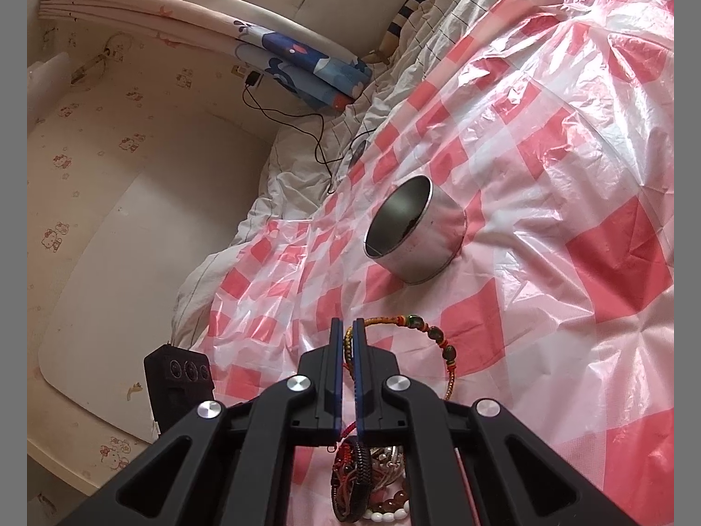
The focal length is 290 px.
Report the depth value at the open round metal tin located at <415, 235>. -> around 9.1 in
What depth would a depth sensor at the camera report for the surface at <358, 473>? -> around 6.1 in
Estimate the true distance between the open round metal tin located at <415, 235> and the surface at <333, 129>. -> around 28.0 in
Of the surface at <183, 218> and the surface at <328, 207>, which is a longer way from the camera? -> the surface at <183, 218>
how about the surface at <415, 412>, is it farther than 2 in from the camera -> yes
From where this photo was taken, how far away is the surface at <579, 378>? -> around 3.6 in
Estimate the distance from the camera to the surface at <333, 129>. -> around 32.2 in
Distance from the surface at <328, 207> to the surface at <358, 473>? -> around 23.3 in
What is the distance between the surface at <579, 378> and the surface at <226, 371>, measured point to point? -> around 19.0 in
